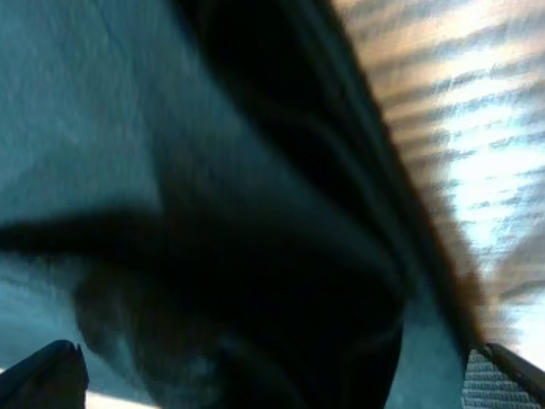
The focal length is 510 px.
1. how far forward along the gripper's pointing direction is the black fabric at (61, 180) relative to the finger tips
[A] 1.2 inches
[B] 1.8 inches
[B] 1.8 inches
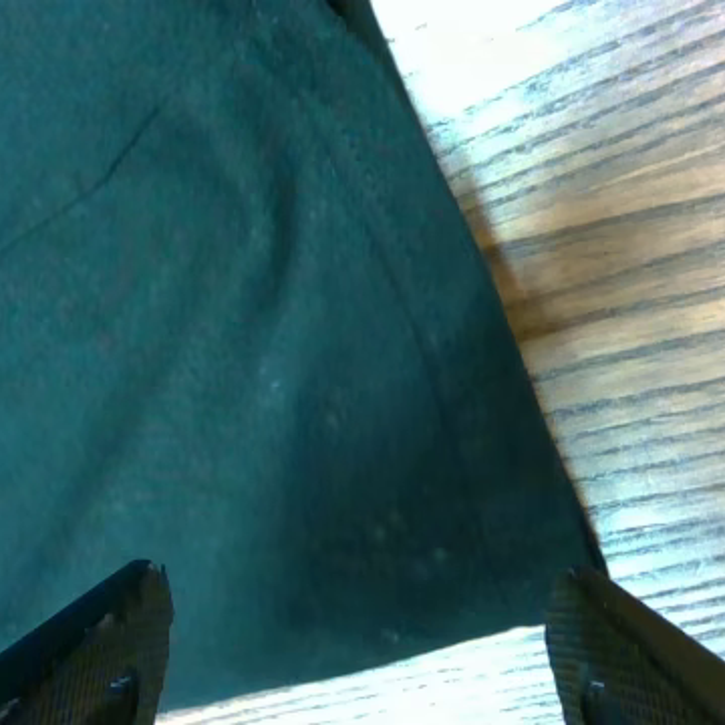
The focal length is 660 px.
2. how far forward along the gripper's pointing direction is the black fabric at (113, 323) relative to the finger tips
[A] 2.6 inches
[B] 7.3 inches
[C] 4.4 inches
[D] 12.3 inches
[A] 2.6 inches
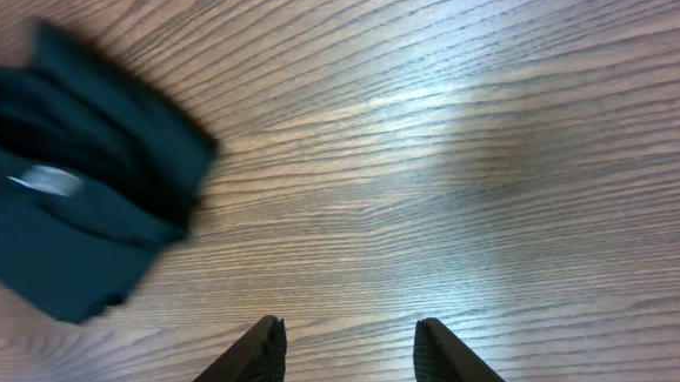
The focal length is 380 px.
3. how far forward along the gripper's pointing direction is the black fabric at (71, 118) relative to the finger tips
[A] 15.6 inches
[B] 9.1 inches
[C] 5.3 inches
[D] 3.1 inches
[B] 9.1 inches
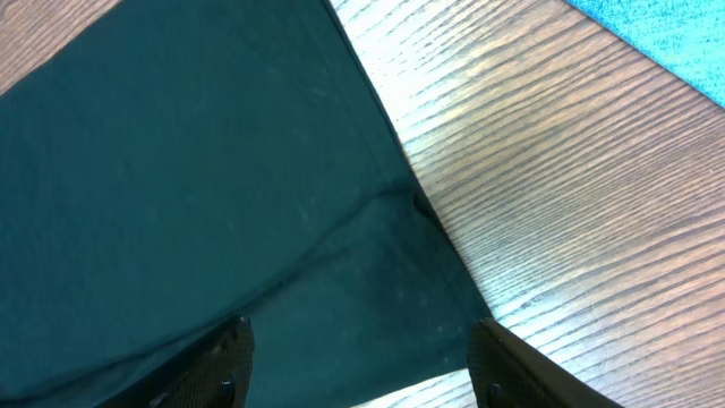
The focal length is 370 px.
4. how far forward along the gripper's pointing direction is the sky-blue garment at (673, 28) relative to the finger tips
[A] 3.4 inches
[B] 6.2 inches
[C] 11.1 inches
[B] 6.2 inches
